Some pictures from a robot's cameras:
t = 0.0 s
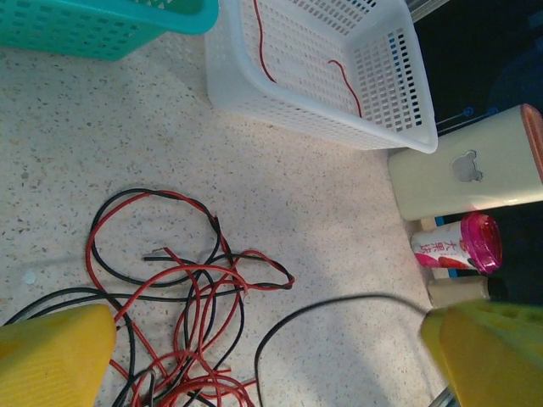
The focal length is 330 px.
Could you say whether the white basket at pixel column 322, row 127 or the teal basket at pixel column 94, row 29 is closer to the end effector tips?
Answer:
Should be the teal basket.
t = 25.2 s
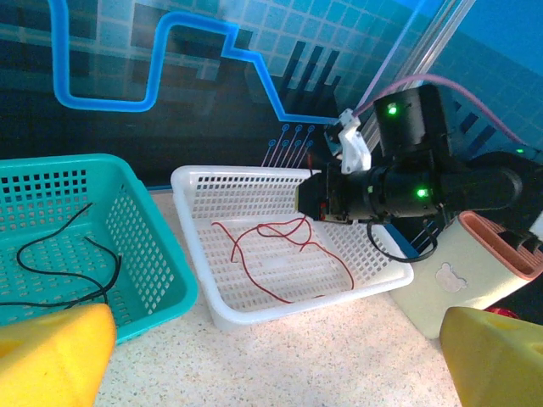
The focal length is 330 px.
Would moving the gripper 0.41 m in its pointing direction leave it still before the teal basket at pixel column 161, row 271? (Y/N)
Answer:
N
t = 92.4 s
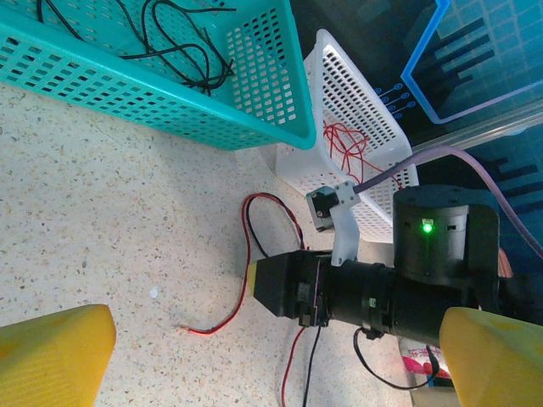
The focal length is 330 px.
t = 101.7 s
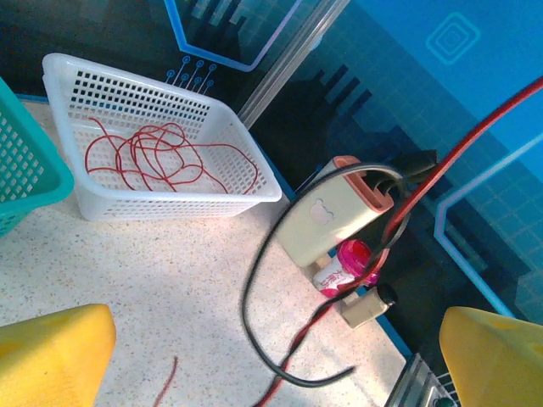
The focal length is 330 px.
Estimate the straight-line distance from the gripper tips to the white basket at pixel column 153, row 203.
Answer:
0.384 m from the fingertips.
